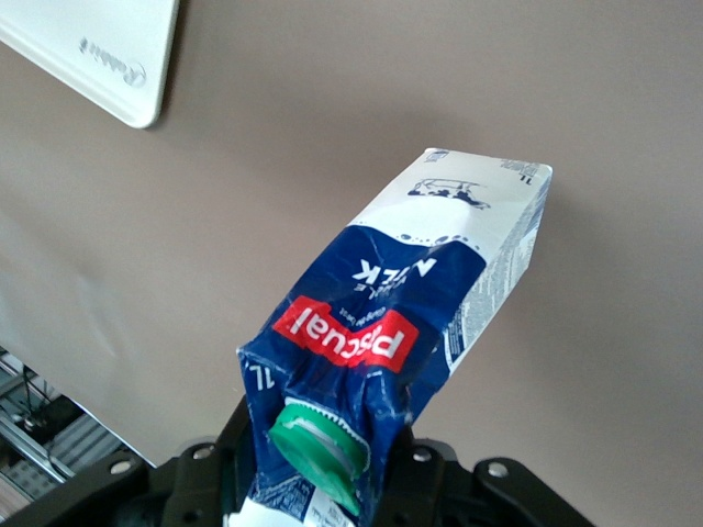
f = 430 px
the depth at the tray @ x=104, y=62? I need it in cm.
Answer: 44.2
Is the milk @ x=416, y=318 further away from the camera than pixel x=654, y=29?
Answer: no
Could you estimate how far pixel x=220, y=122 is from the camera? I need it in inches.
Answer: 16.5
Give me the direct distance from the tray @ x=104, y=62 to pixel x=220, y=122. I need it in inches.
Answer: 5.9
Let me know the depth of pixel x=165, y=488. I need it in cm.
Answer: 10.9
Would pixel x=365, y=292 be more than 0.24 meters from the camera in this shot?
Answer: no
